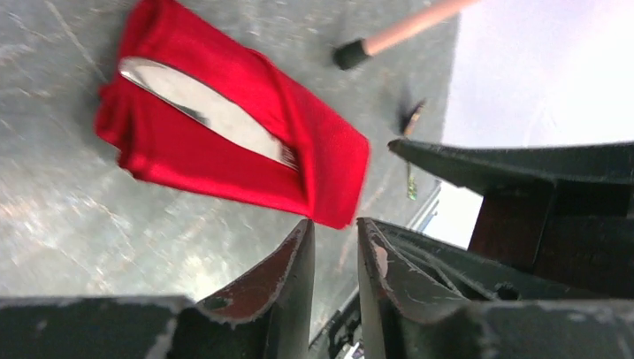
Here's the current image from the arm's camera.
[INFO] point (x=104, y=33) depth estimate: 0.162 m
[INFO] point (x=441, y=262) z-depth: 0.181 m
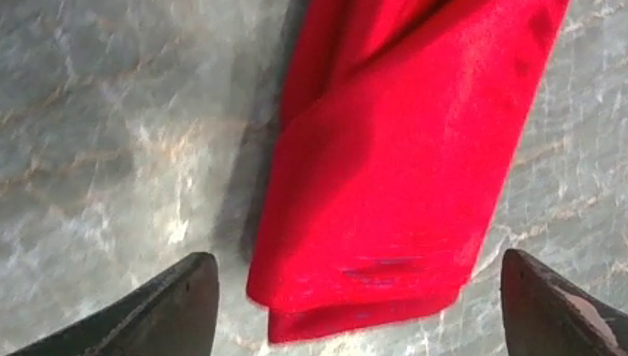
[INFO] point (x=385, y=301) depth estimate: 0.206 m
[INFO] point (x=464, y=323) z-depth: 0.269 m
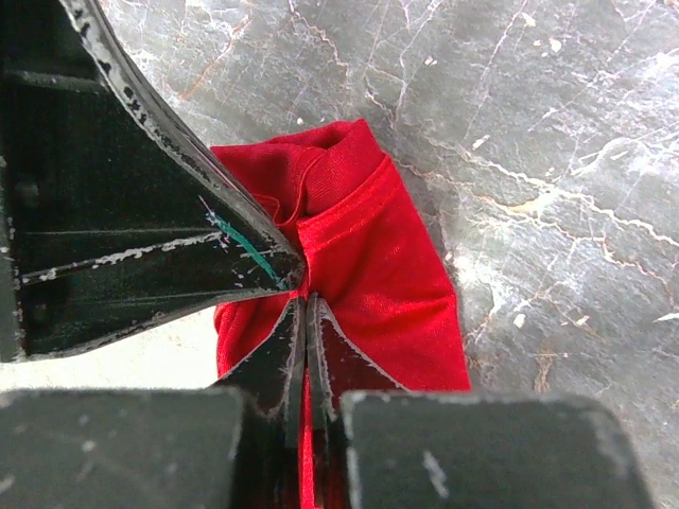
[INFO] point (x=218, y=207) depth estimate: 0.111 m
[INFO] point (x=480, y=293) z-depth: 0.140 m
